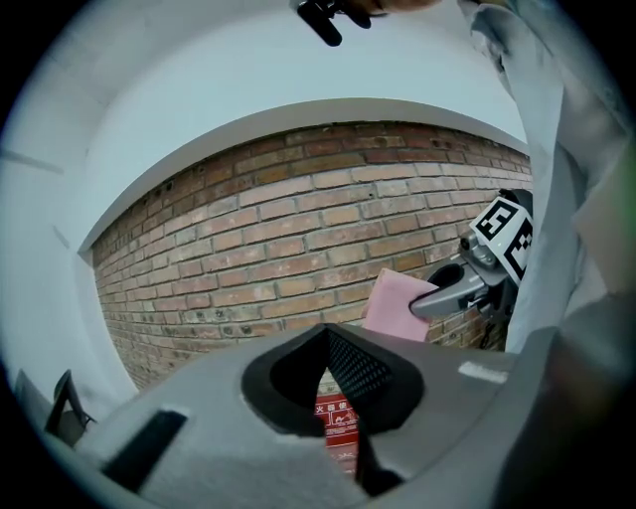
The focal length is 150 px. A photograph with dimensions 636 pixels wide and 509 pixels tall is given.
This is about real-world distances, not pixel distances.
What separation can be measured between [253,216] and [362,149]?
0.408 meters

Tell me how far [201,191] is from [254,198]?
223mm

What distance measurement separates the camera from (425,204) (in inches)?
16.94

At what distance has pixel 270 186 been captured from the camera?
0.427 m

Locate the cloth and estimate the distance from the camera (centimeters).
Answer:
[397,306], 18.9 centimeters

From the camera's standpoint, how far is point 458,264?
0.564ft

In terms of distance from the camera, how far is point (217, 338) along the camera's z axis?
0.435m

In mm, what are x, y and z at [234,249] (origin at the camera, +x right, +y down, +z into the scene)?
(-271, -12, 431)

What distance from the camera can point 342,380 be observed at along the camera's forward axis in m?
0.084

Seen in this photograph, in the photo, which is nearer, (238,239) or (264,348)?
(264,348)

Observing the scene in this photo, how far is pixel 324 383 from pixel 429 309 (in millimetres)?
499

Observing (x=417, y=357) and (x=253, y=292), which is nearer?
(x=417, y=357)

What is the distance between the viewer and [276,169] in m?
0.425

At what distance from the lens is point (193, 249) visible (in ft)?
1.411

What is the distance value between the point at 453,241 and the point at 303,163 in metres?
0.579

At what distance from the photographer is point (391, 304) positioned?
19.0 centimetres

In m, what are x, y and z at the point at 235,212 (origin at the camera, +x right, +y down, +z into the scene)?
(-0.271, -0.129, 0.428)

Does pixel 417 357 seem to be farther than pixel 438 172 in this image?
No
